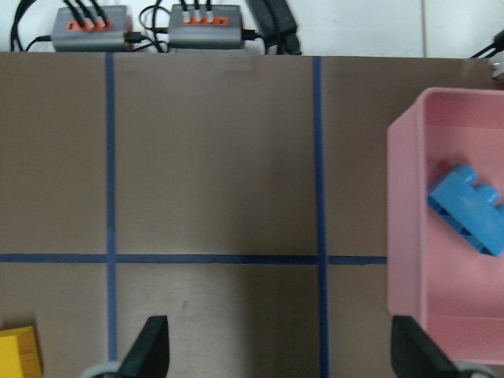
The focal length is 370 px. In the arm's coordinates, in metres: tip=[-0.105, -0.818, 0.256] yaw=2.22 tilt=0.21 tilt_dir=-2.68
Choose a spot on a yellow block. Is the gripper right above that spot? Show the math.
Yellow block: at (20, 362)
Where the gripper would land: (258, 260)
Error right in the image ≈ -0.260 m
Error up in the image ≈ -0.101 m
Image right, in the arm's axes = (cos(yaw), sin(yaw)) = (cos(2.22), sin(2.22)) = (-0.605, 0.797)
Image up, in the arm's axes = (-sin(yaw), cos(yaw)) = (-0.797, -0.605)
Move = error right · image right + error up · image up = -0.260 · (-0.605, 0.797) + (-0.101) · (-0.797, -0.605) = (0.238, -0.146) m
New position = tip + move = (-0.105, -0.818) + (0.238, -0.146) = (0.133, -0.964) m
Distance to move = √(0.238² + (-0.146)²) = 0.279 m
Lined up (within 0.02 m)? 0.279 ≥ 0.02, so no
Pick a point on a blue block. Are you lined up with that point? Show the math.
Blue block: at (466, 206)
Where the gripper would land: (258, 260)
Error right in the image ≈ 0.220 m
Error up in the image ≈ 0.057 m
Image right, in the arm's axes = (cos(yaw), sin(yaw)) = (cos(2.22), sin(2.22)) = (-0.605, 0.797)
Image up, in the arm's axes = (-sin(yaw), cos(yaw)) = (-0.797, -0.605)
Move = error right · image right + error up · image up = 0.220 · (-0.605, 0.797) + 0.057 · (-0.797, -0.605) = (-0.179, 0.141) m
New position = tip + move = (-0.105, -0.818) + (-0.179, 0.141) = (-0.284, -0.677) m
Distance to move = √((-0.179)² + 0.141²) = 0.228 m
Lined up (within 0.02 m)? 0.228 ≥ 0.02, so no
